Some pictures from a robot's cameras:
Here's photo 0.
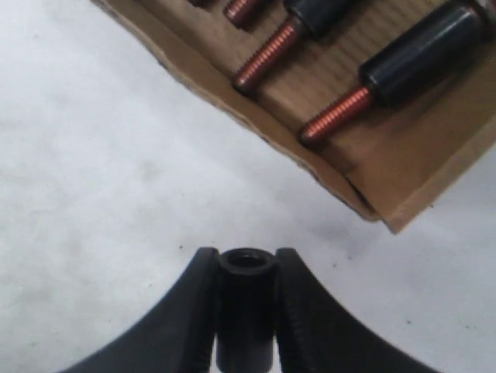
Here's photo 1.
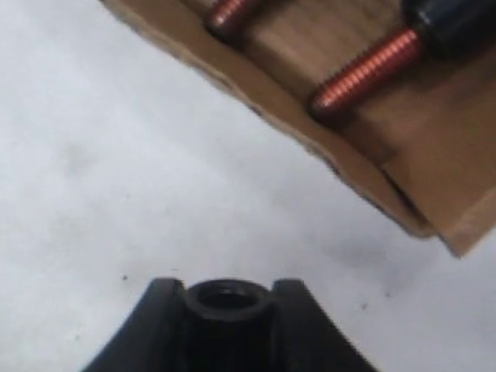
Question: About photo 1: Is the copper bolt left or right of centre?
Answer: right

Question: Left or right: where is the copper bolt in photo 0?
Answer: right

